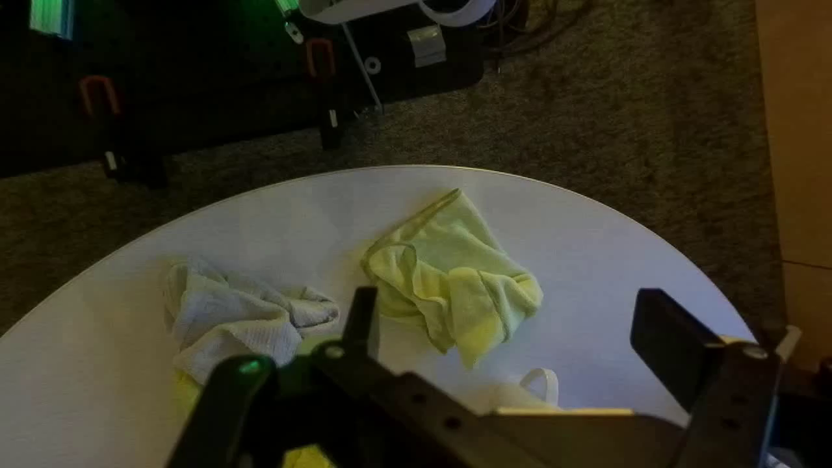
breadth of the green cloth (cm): 19.3
